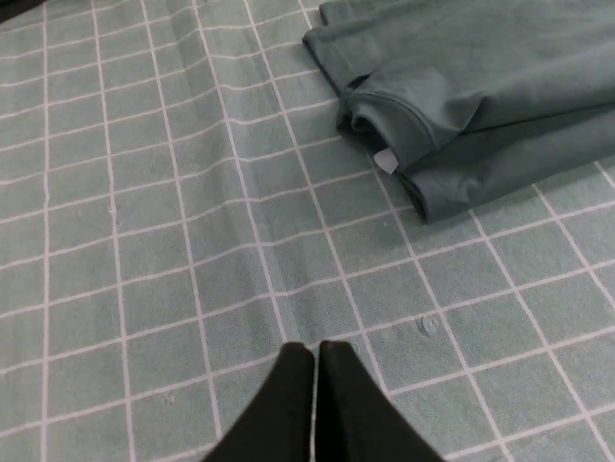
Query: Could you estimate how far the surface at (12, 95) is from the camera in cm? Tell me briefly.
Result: Around 50.0 centimeters.
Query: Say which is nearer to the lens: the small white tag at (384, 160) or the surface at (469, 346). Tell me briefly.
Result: The surface at (469, 346) is nearer.
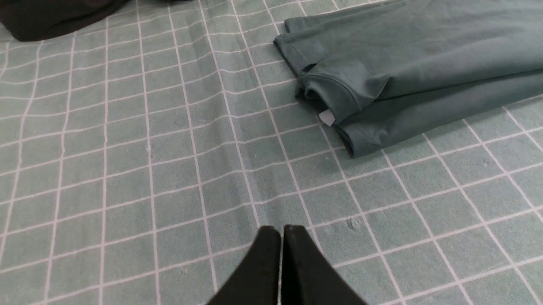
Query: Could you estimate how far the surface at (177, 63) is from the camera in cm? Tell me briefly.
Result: Around 50.9 centimeters.
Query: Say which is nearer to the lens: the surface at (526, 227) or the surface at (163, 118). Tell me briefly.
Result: The surface at (526, 227) is nearer.
